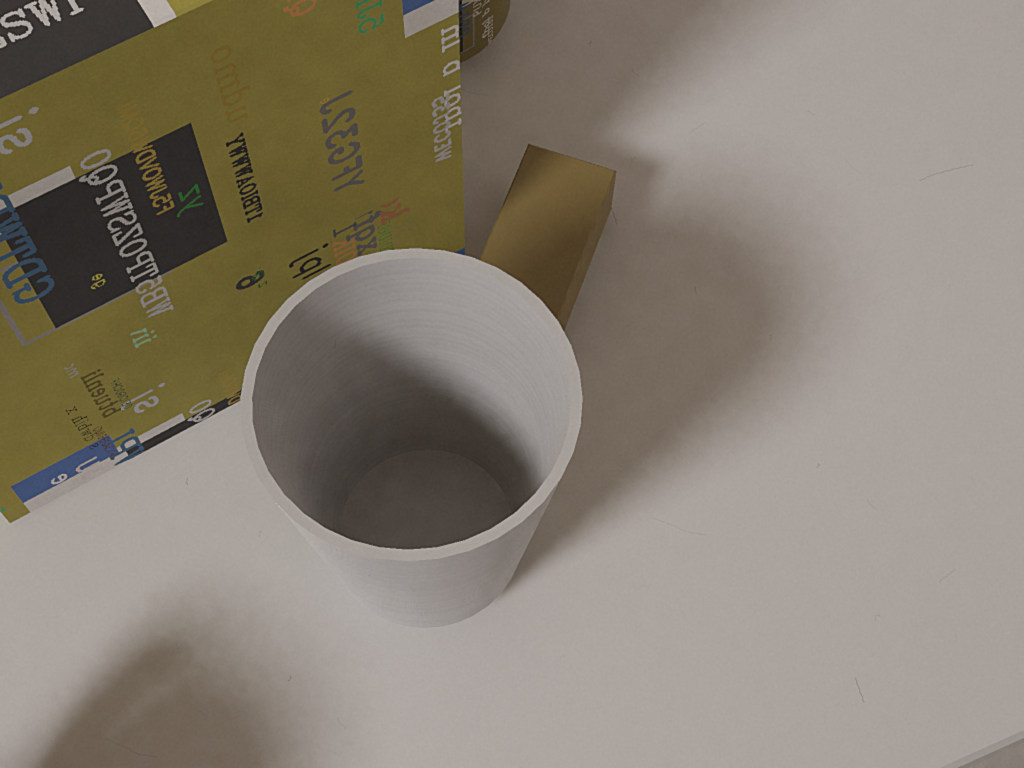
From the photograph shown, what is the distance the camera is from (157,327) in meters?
0.453

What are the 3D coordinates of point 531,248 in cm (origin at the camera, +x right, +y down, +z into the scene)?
(0.7, -4.5, 51.8)

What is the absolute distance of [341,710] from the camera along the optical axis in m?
0.480

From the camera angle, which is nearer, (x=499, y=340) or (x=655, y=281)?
(x=499, y=340)

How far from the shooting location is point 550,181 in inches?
20.82

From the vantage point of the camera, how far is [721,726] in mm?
479

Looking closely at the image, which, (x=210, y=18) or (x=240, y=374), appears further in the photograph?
(x=240, y=374)

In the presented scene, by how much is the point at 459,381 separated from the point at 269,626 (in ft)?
0.330

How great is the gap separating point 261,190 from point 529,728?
0.184 m

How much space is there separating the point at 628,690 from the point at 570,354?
0.129 meters

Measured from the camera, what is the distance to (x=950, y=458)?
0.518 metres

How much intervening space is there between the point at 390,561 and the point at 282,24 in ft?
0.440

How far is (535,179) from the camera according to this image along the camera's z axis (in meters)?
0.529

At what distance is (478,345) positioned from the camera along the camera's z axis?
1.478ft

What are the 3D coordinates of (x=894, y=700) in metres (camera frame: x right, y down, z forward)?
(0.120, 0.099, 0.484)

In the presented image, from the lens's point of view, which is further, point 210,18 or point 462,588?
point 462,588

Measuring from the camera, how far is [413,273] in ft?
1.401
